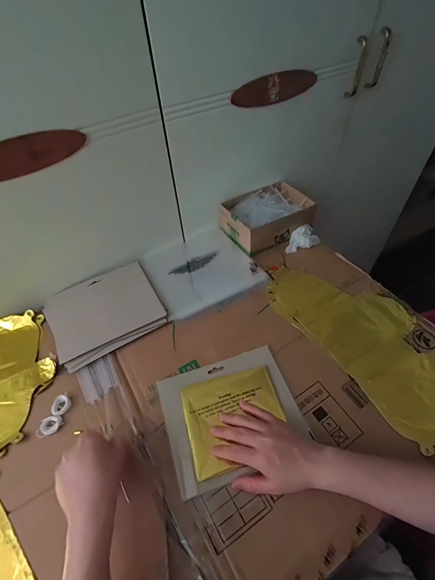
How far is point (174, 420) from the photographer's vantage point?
1.415 ft

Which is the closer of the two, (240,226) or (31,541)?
(31,541)

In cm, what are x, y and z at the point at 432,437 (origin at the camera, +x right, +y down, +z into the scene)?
(30.6, 21.0, 41.8)

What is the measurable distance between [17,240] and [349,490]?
2.386 feet

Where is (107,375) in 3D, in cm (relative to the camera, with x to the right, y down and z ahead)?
(-18.2, 14.0, 48.5)

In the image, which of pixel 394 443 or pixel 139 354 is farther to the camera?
pixel 139 354

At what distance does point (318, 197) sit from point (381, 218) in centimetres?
25.3

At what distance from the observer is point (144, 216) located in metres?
0.698

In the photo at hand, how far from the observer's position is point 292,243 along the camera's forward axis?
0.668m

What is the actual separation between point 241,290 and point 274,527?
36.2cm

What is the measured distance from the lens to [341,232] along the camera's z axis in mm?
1244

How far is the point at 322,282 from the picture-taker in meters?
0.595

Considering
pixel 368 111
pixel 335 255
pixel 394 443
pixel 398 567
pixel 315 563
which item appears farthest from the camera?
pixel 368 111

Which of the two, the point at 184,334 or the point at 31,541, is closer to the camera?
the point at 31,541

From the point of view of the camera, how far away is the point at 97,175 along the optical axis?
0.653m

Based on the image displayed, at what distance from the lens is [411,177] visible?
963mm

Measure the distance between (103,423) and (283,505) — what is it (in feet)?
0.890

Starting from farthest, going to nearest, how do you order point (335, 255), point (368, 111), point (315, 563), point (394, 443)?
point (368, 111) → point (335, 255) → point (394, 443) → point (315, 563)

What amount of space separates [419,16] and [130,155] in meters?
0.602

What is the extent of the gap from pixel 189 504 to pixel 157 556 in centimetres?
6.0

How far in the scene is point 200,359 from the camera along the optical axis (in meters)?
0.506

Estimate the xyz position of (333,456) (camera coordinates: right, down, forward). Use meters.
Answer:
(0.145, 0.208, 0.367)

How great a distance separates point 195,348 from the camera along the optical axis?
20.40 inches
